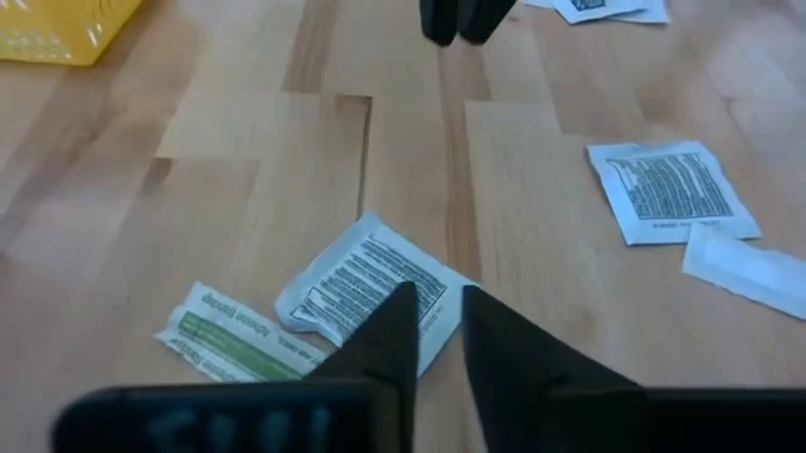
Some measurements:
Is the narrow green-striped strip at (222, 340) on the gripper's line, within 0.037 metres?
No
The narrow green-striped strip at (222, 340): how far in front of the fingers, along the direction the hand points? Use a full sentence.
The approach-axis offset between the TCP and the narrow green-striped strip at (222, 340) is 1.0 centimetres.
